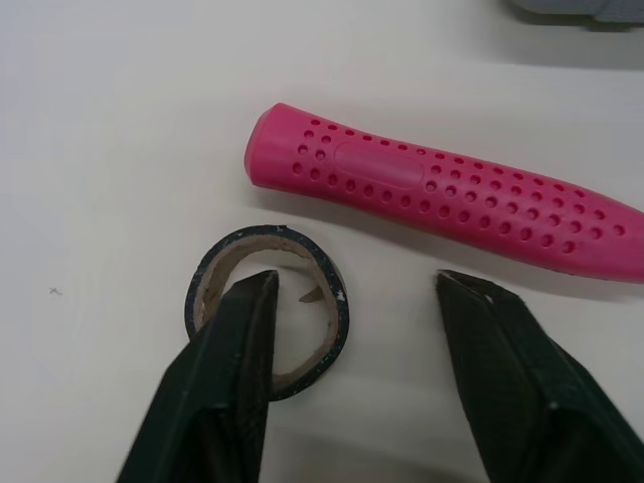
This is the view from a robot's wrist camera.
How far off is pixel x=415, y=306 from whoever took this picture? 10.4 cm
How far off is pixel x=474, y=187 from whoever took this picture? 9.4 cm
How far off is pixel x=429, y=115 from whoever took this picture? 11.4 cm
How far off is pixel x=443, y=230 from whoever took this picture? 9.8 cm
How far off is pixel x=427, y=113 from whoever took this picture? 11.4 cm
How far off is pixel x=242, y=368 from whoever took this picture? 6.4 cm
